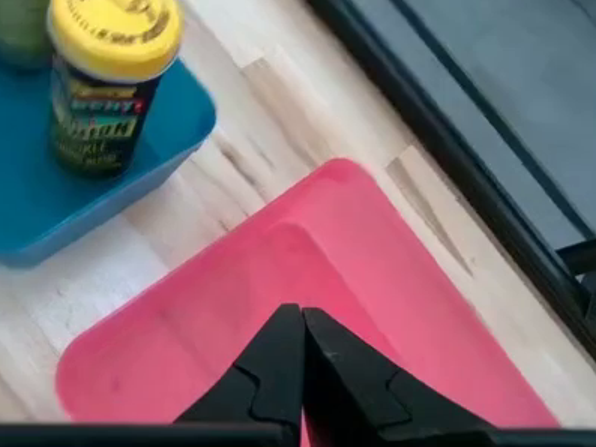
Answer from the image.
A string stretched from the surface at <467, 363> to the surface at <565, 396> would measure 14 cm.
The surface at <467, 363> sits 29 cm from the camera.
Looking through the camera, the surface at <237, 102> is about 33 cm away.
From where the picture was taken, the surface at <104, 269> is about 25 cm away.
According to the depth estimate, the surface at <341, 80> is 38 cm from the camera.
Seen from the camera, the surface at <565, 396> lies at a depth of 38 cm.
